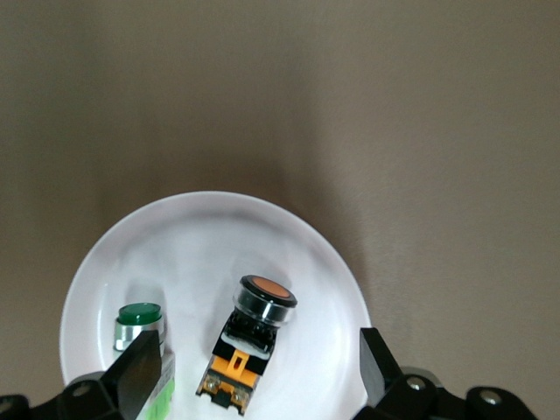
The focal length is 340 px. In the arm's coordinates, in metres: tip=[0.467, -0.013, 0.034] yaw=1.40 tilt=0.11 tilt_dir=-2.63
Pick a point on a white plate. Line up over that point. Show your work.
White plate: at (179, 254)
Where the gripper would land: (263, 322)
Error right in the picture ≈ -0.055 m
Error up in the picture ≈ 0.033 m
Picture right, in the arm's axes = (cos(yaw), sin(yaw)) = (cos(1.40), sin(1.40)) = (0.170, 0.985)
Picture up, in the arm's axes = (-sin(yaw), cos(yaw)) = (-0.985, 0.170)
Move = error right × picture right + error up × picture up = -0.055 × (0.170, 0.985) + 0.033 × (-0.985, 0.170) = (-0.042, -0.049) m
New position = tip + move = (0.467, -0.013) + (-0.042, -0.049) = (0.425, -0.062) m
Distance to move = √((-0.042)² + (-0.049)²) = 0.065 m
Lined up before moving (within 0.02 m)? 0.065 ≥ 0.02, so no
